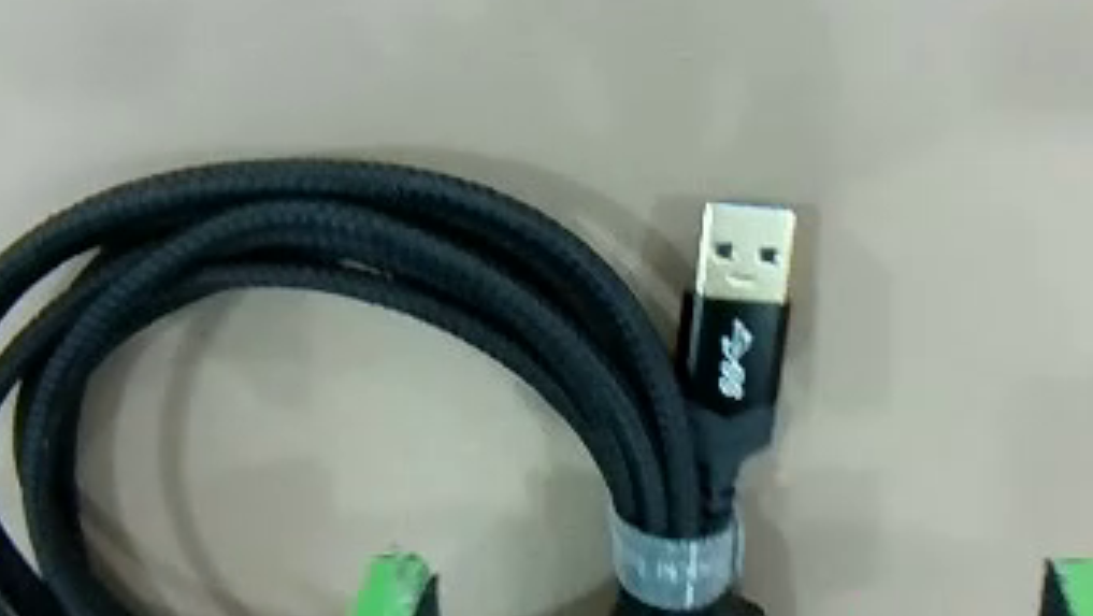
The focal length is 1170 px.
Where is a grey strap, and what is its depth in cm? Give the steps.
Position in the image: (669, 572)
Opposite edges: (614, 558), (740, 564)
Span in the image = √((740 - 614)² + (564 - 558)²) = 126 px
Actual span ≈ 1.8 cm
Distance = focal length × actual span / span in the image = 1170 × 1.8 / 126 = 16.7 cm
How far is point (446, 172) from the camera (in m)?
0.160
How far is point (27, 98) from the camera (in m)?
0.157
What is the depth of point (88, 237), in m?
0.149
